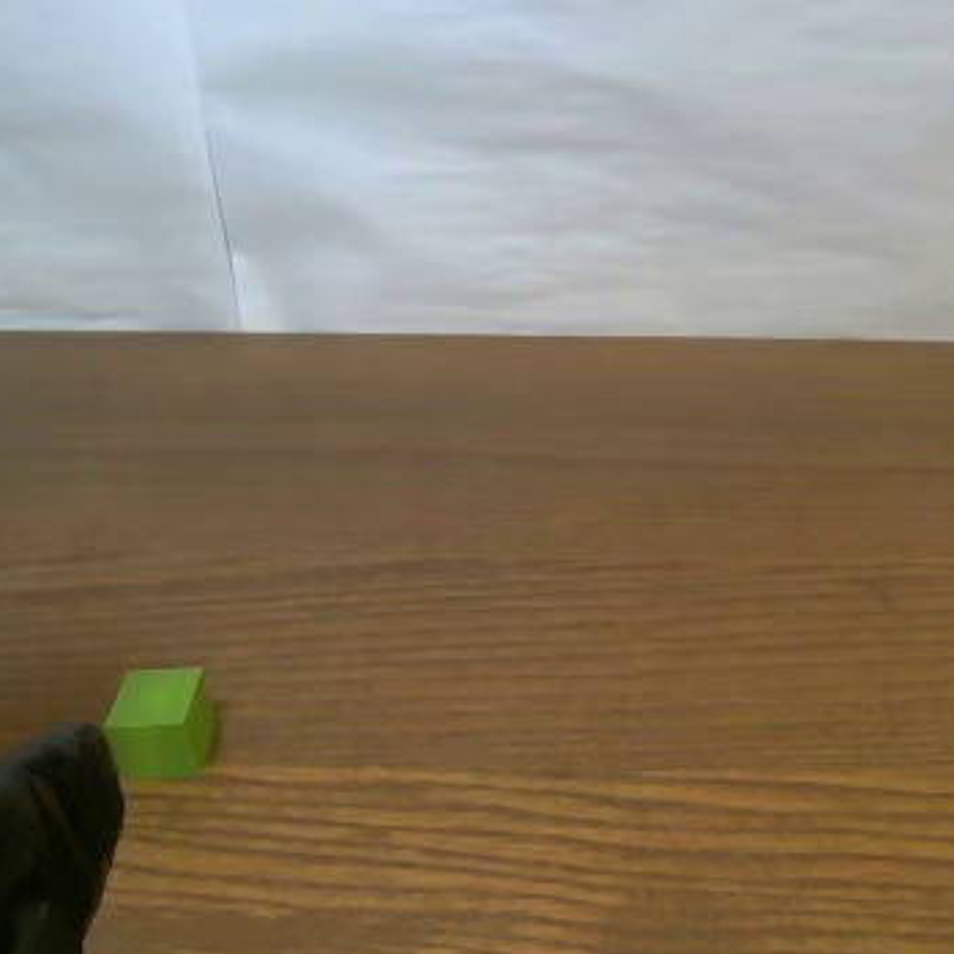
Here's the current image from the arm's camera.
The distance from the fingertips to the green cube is 0.241m.
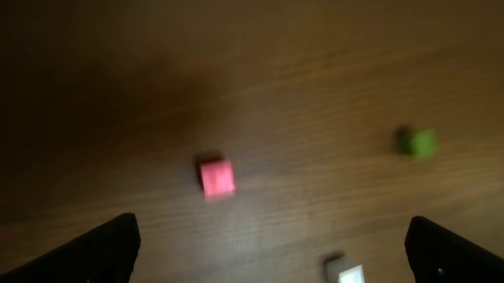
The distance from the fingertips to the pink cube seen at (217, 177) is 0.171m.
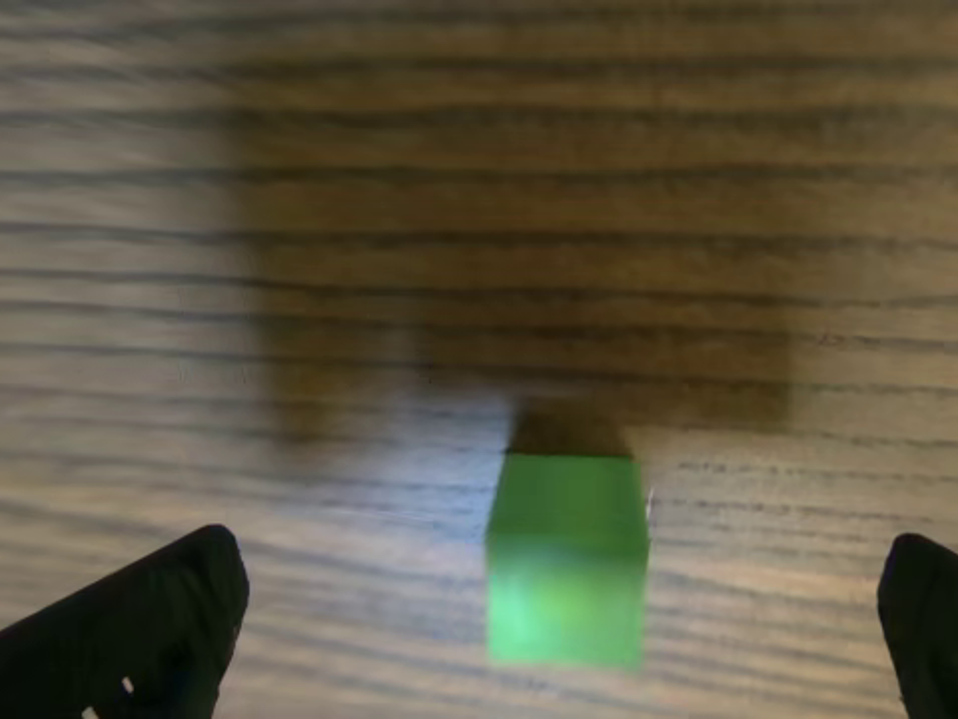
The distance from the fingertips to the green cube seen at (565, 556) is 0.021m.
